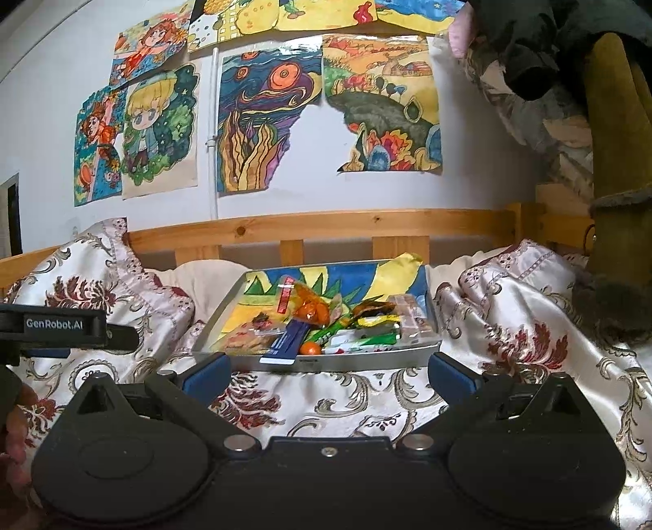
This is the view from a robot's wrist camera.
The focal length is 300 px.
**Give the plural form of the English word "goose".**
The plural of "goose" is "geese".

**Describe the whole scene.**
A shallow box holding colourful packaged items sits on a bed with white bedding patterned in red and brown. Bright drawings hang on the wall behind a wooden headboard, and clothes hang at the upper right. A black gripper is in the foreground.

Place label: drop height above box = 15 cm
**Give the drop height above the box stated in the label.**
15 cm

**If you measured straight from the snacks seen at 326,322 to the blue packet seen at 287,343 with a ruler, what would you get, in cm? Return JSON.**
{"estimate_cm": 6.9}

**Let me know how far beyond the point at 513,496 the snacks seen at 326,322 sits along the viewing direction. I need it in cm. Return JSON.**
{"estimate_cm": 40.4}

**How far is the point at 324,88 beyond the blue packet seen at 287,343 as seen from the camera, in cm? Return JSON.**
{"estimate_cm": 19.3}

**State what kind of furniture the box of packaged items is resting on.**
A bed with patterned bedding

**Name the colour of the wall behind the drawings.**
The wall is white.

